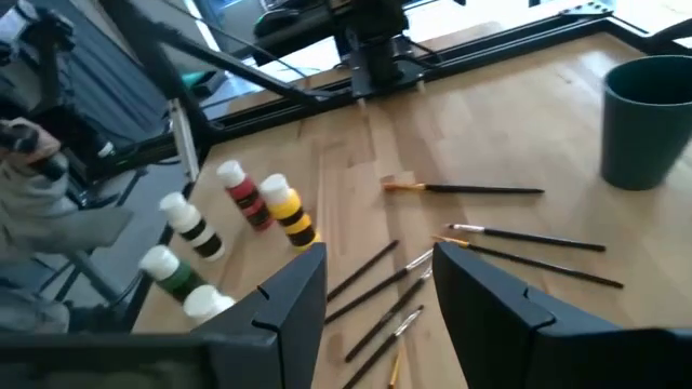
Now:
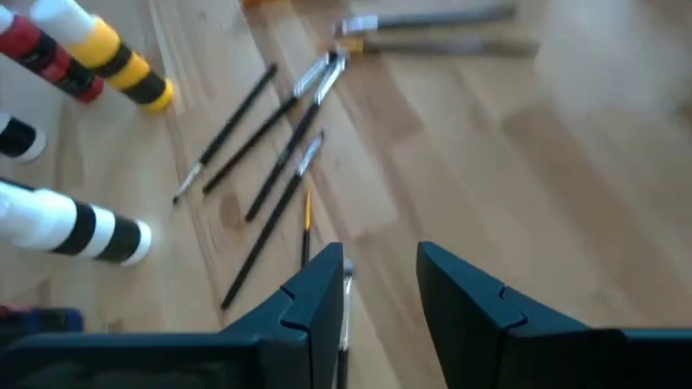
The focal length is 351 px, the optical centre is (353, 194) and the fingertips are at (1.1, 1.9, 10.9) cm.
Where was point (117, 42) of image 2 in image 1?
[298, 207]
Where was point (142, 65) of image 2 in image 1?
[306, 222]
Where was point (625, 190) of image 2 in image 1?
out of view
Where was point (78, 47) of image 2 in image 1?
[276, 206]
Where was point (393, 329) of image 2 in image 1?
out of view
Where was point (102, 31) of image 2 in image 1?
[293, 200]
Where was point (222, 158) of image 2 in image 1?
[340, 302]
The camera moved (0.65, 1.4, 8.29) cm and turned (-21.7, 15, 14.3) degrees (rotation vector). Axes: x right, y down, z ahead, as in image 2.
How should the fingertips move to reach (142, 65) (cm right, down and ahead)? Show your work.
Same point in image 1: (306, 222)
Lens distortion: too large to triangulate
Estimated depth ≈ 27.3 cm
Right of the camera ≈ -16.6 cm
Down from the camera ≈ -10.1 cm
Offset = (right, down, depth) − fingertips = (-16.6, -10.1, 27.3) − (1.1, 1.9, 10.9) = (-17.7, -12.0, 16.4) cm
Between the fingers? no
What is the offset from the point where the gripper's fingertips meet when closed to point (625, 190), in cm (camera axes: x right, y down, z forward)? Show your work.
Same point in image 1: out of view, so can't triangulate
Estimated depth ≈ 20.7 cm
Right of the camera ≈ 16.3 cm
Down from the camera ≈ -0.2 cm
Offset = (right, down, depth) − fingertips = (16.3, -0.2, 20.7) − (1.1, 1.9, 10.9) = (15.2, -2.1, 9.8) cm
Between the fingers? no
